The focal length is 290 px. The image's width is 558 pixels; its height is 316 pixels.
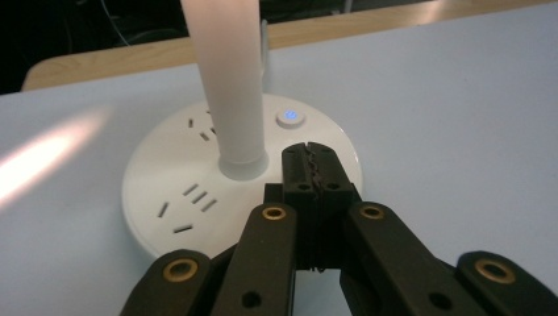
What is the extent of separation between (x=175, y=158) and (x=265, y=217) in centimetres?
8.7

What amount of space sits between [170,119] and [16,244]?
0.099m

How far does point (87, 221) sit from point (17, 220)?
0.125ft

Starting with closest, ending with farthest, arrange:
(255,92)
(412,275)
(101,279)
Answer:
1. (412,275)
2. (255,92)
3. (101,279)

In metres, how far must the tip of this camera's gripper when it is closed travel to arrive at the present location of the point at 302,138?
0.043

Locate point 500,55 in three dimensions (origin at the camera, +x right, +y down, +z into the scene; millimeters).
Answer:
(209, -97, 267)

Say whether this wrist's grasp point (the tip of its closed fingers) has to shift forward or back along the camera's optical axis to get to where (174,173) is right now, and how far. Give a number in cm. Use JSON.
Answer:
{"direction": "forward", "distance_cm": 2.3}

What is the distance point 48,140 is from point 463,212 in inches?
10.48

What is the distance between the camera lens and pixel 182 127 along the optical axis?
15.9cm

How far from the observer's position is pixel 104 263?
138 millimetres

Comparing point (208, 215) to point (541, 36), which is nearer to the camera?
point (208, 215)

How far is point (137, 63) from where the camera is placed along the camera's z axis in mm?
292

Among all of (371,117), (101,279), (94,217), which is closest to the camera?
(101,279)

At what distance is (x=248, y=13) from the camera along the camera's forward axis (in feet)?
0.268

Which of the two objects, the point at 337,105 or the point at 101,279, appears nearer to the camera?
the point at 101,279

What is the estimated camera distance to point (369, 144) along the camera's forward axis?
192mm

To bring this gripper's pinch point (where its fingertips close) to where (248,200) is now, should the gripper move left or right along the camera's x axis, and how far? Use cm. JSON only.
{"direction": "left", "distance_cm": 2.3}

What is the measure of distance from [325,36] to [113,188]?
0.268 m

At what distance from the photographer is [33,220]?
0.504ft

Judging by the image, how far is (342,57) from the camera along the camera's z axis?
10.40 inches

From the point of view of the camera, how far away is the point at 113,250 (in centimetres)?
14.2

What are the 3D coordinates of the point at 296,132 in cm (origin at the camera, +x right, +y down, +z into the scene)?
(1.0, -1.4, 15.6)

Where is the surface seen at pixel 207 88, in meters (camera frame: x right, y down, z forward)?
(-0.025, -0.025, 0.101)

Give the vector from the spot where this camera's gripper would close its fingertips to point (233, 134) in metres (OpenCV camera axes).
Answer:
(-0.028, -0.017, 0.001)

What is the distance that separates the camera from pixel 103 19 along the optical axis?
1.315 meters

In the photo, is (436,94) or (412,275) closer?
(412,275)

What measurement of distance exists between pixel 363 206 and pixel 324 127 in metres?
0.087
